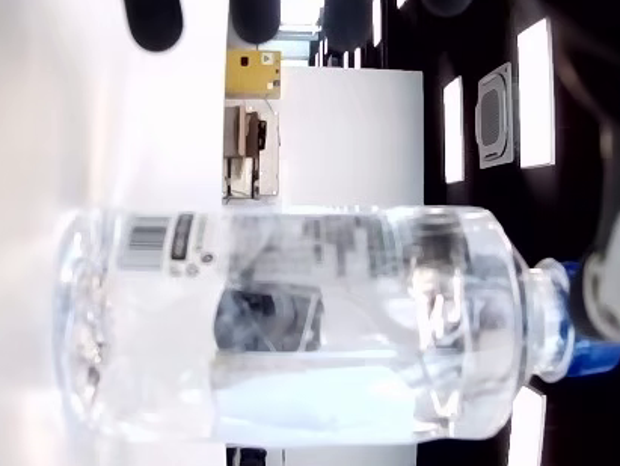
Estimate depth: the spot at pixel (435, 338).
I'd say 14.1 centimeters.
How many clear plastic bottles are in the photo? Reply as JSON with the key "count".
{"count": 1}
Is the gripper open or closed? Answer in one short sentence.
The gripper looks open, with its dark fingers at one edge of the photo spread apart.
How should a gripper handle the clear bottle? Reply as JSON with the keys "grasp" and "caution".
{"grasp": "hold it around the middle of its body", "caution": "use a gentle grip so the thin plastic is not crushed"}
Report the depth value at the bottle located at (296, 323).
Close to 14.0 centimeters.
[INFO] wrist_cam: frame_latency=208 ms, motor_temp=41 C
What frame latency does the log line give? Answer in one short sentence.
The frame latency is 208 ms.
